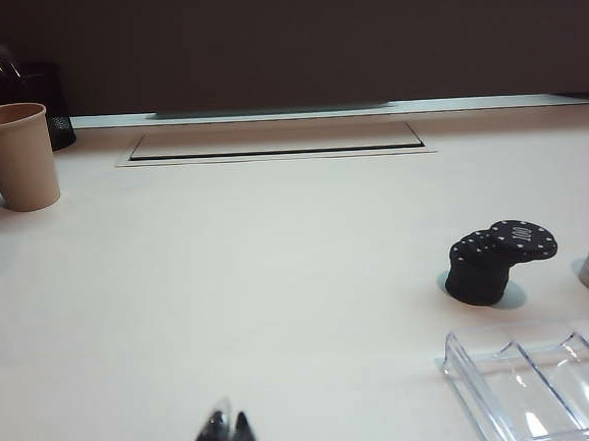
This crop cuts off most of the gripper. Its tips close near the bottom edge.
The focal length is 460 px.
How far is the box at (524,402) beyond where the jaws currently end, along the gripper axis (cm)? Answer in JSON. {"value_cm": 11.9}
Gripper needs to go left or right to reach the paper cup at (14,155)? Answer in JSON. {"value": "left"}
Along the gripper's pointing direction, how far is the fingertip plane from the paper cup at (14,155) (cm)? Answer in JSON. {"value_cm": 36.1}
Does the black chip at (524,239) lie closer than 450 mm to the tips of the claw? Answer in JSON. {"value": true}
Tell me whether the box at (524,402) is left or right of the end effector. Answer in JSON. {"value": "right"}
